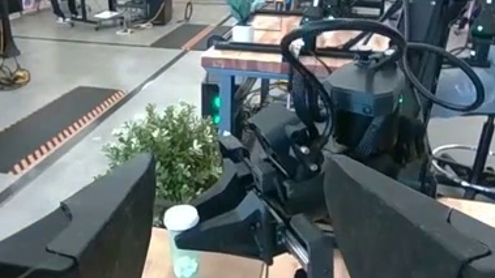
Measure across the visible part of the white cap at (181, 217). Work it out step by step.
Actual size: about 3.0 cm
Endpoints: (163, 217), (199, 217)
Apparent size = 199 - 163 = 36 px
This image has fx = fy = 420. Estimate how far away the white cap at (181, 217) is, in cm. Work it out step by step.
Depth = focal length * actual size / apparent size = 420 * 3.0 / 36 = 35.0 cm
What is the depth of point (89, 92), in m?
3.673
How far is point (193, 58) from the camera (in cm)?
454.0
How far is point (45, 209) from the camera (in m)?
2.132
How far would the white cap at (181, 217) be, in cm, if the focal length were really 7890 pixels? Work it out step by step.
Depth = focal length * actual size / apparent size = 7890 * 3.0 / 36 = 657.5 cm
